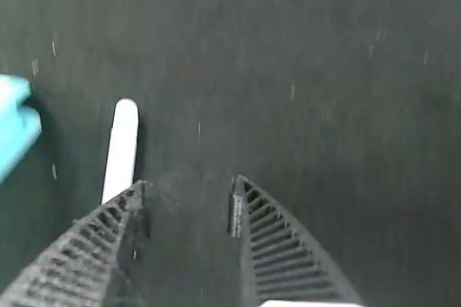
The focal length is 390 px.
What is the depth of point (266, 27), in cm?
21.0
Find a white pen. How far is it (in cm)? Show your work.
Position in the image: (122, 150)
Opposite edges: (108, 150), (136, 153)
Size in the image = √((136 − 108)² + (153 − 150)²) = 28 px
True size ≈ 1.5 cm
Depth = focal length × true size / size in the image = 390 × 1.5 / 28 = 20.9 cm
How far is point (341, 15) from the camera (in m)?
0.21
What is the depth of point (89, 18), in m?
0.23
